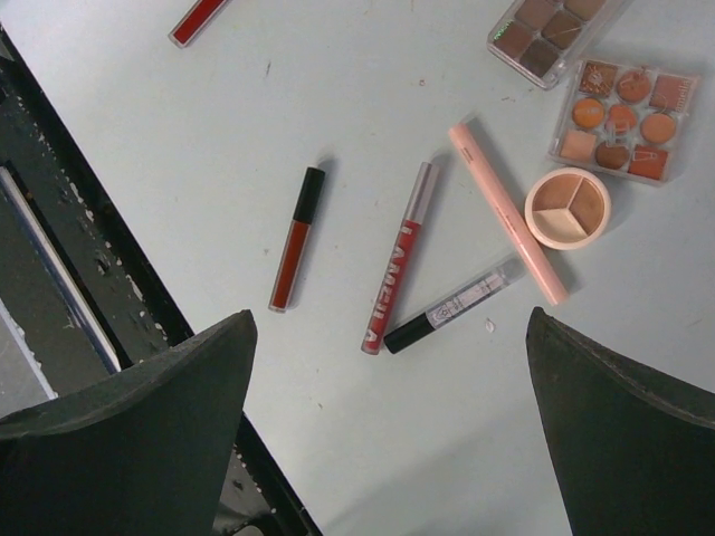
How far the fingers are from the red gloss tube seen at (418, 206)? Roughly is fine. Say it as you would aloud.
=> eighteen centimetres
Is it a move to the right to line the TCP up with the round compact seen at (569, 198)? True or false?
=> true
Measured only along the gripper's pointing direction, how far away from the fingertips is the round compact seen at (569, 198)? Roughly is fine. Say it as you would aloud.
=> thirteen centimetres
